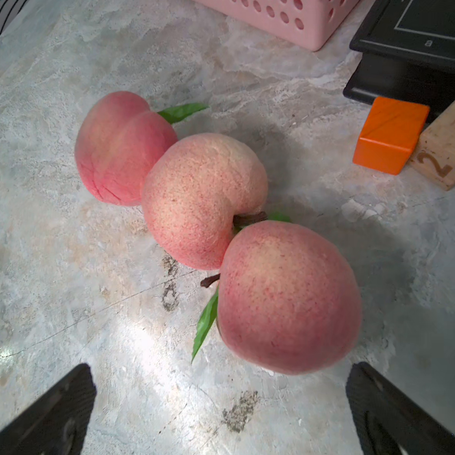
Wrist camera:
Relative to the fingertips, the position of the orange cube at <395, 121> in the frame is higher.
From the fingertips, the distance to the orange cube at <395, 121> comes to 0.162 m.
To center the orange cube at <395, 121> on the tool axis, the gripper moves 0.104 m right and 0.073 m up.
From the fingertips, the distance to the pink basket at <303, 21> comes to 0.226 m.
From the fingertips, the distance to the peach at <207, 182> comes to 0.084 m.
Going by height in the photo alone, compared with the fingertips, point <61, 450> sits lower.
